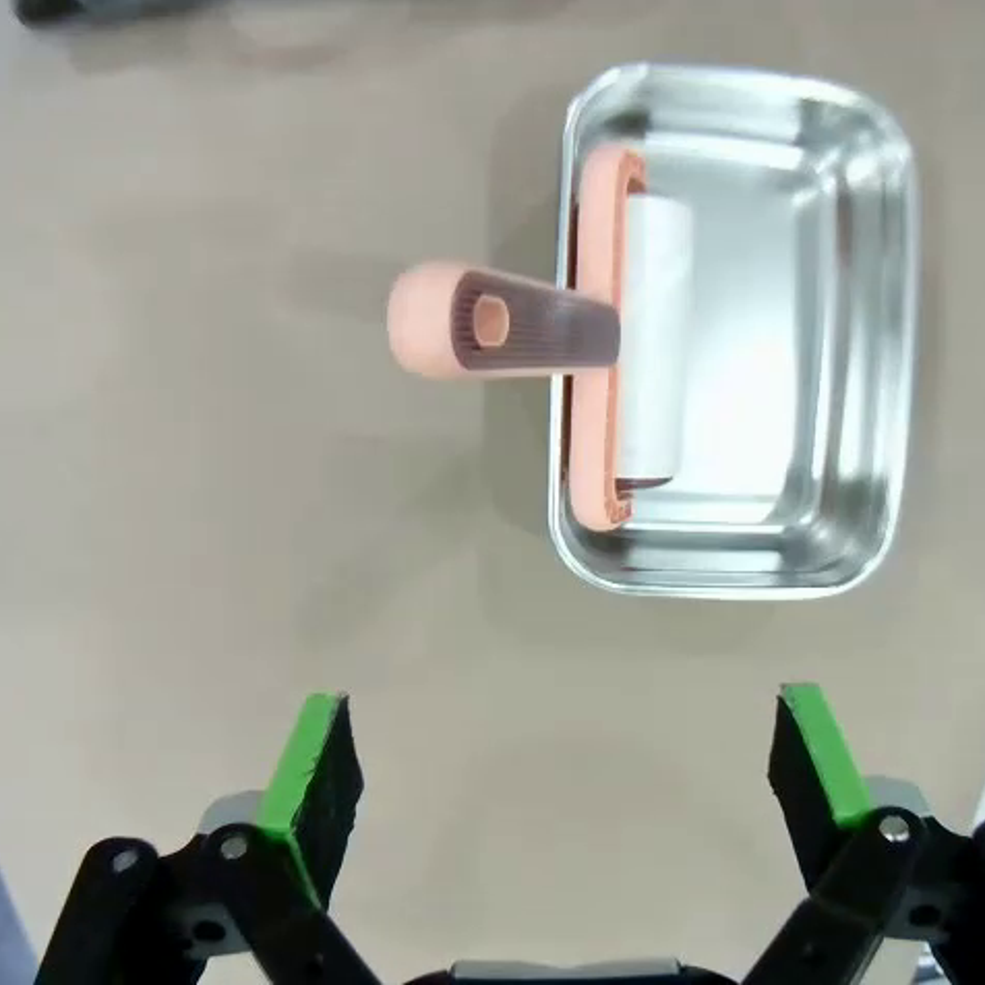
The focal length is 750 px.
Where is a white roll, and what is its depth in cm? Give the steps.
Pixel: (652, 323)
Edge pixels: (647, 485), (663, 198)
Span in pixels = √((663 - 647)² + (485 - 198)²) = 287 px
True span ≈ 10.1 cm
Distance = focal length × true span / span in pixels = 750 × 10.1 / 287 = 26.4 cm
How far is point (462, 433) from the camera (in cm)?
30.4
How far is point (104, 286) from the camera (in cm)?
28.8
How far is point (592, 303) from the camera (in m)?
0.214
